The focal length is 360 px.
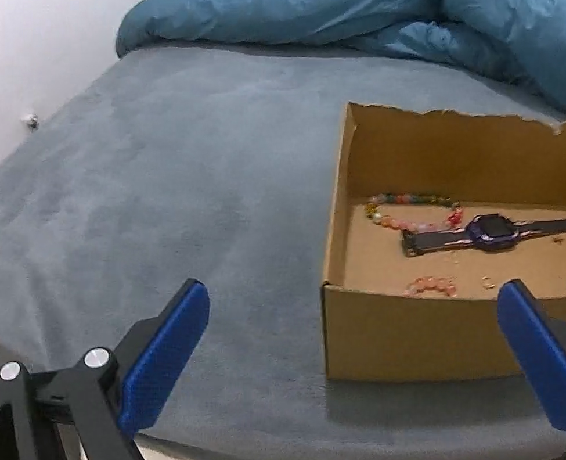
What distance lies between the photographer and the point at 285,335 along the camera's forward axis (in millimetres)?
269

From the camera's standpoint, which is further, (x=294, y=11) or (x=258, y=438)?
(x=294, y=11)

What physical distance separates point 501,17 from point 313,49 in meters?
0.431

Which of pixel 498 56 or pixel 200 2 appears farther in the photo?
pixel 200 2

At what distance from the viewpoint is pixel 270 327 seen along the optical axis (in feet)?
0.904

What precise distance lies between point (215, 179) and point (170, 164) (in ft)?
0.247

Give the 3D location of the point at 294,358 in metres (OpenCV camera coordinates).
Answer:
(0.006, 0.096, 0.256)

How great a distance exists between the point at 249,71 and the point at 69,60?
4.023 ft

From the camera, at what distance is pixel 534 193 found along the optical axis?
0.328 meters

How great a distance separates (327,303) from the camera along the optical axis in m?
0.174

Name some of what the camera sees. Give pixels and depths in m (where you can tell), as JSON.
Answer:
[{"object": "watch", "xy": [494, 233], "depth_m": 0.300}, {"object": "pink bracelet", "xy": [433, 284]}, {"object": "cardboard box", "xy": [465, 337], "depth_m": 0.176}]

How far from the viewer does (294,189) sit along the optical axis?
39.8 centimetres

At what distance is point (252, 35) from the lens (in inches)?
28.89

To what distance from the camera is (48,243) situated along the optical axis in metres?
0.351

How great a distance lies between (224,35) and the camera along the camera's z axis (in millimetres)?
752

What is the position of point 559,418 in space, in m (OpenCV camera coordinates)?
(0.059, 0.046, 0.055)

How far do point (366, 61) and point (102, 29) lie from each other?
1519 mm

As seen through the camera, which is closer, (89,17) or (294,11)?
(294,11)
